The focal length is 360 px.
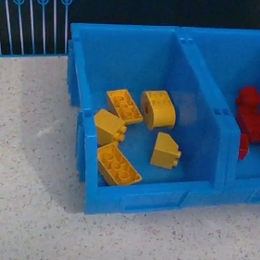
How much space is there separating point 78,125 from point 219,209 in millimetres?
206

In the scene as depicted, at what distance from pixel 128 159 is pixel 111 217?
0.294ft

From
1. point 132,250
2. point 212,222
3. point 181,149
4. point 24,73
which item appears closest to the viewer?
point 132,250

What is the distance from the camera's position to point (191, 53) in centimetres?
47.3

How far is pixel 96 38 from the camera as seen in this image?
0.481 meters

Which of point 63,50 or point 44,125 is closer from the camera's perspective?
point 44,125

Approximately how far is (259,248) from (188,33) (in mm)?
292

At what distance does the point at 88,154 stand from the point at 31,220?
113 millimetres

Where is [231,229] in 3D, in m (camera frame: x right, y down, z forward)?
(0.121, 0.120, 0.426)

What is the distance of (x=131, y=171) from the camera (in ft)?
1.421

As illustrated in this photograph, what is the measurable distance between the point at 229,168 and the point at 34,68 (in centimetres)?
35.5

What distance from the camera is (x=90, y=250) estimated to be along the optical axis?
14.95 inches

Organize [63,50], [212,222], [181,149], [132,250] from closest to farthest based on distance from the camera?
[132,250]
[212,222]
[181,149]
[63,50]

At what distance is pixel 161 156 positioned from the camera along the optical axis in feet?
1.509

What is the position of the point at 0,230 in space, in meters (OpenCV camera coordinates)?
(-0.141, 0.110, 0.379)

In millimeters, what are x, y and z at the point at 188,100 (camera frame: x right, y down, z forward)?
(73, -36, 457)

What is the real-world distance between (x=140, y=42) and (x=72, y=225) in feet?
0.853

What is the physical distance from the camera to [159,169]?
0.470m

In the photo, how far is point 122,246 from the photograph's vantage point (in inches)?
15.32

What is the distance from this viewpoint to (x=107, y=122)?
47.1cm

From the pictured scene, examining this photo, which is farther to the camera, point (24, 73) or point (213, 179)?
point (24, 73)

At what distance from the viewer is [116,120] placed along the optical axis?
1.559ft
